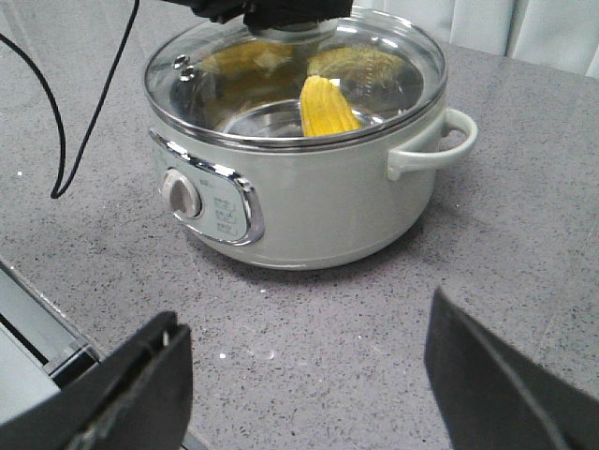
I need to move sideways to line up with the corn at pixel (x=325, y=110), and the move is 0.020m to the right.
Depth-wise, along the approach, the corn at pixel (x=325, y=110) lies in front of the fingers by 0.312m.
